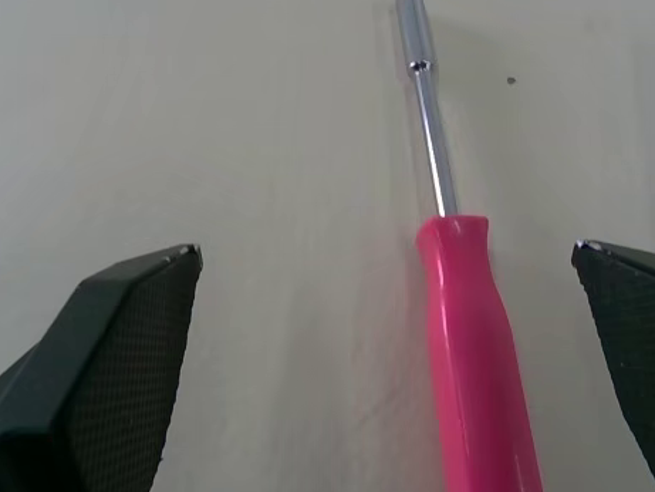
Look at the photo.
depth of the pink screwdriver at (472, 357):
13.5 cm
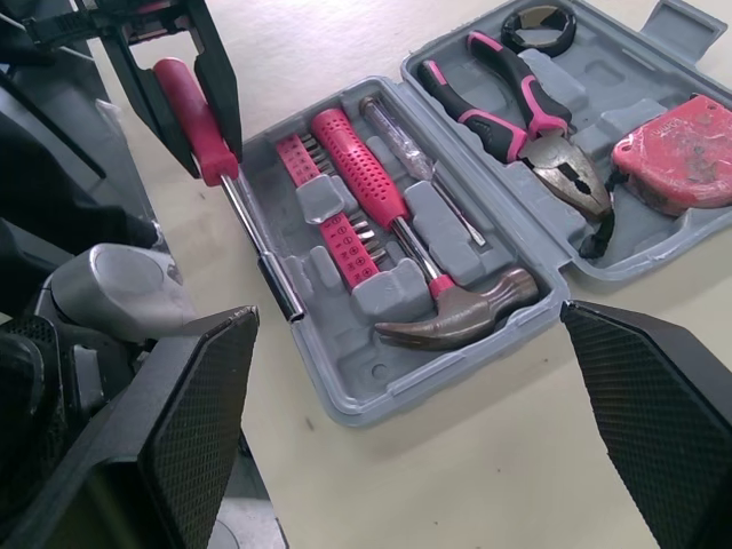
depth of the black tape roll at (540, 20):
29.6 cm
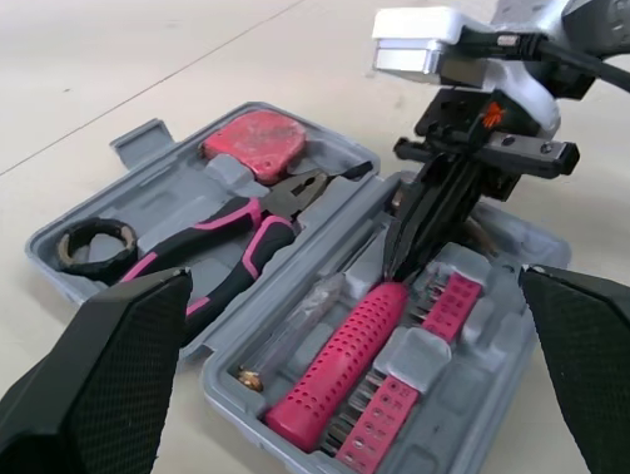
depth of the tape roll at (92, 246):
27.4 cm
